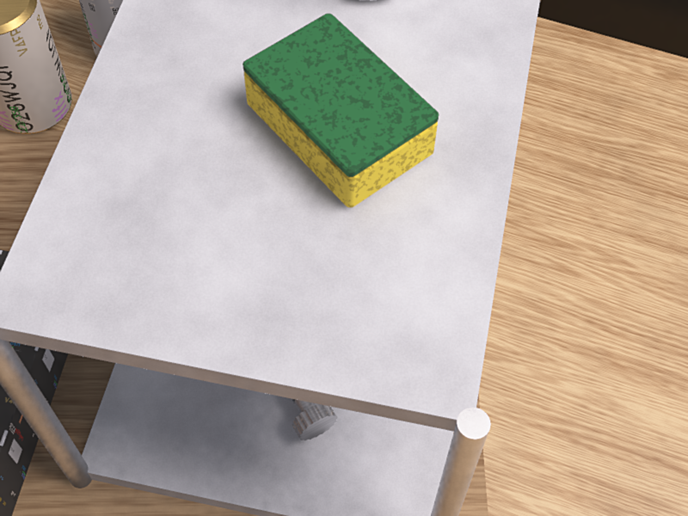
* **the sponge at (340, 108) camera range:** 51cm.
* **point (598, 469) distance to camera:** 68cm.
* **deeper of point (124, 129) and the bolt at (312, 419):** The bolt at (312, 419).
* **the sponge at (340, 108) to the bolt at (312, 419) straight line:** 23cm.
